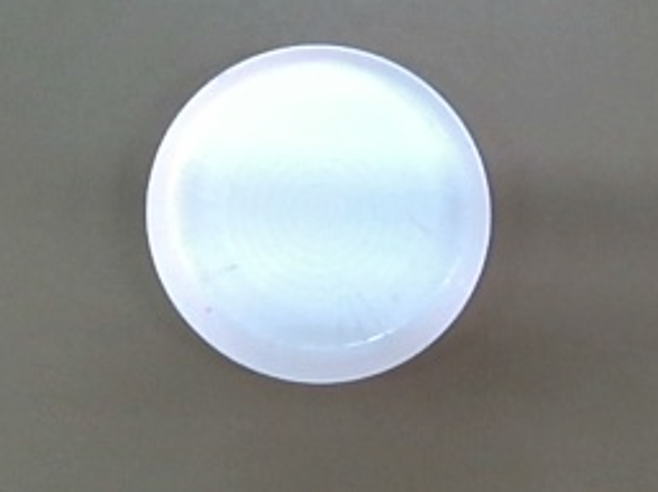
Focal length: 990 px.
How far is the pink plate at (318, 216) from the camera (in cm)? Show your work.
Actual size ≈ 18.6 cm
Opposite edges: (163, 137), (473, 291)
Size in pixels = √((473 - 163)² + (291 - 137)²) = 346 px
Distance from the camera = focal length · actual size / size in pixels = 990 · 18.6 / 346 = 53.2 cm
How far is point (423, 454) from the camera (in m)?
0.572
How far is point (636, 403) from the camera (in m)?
0.566
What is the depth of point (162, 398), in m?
0.567
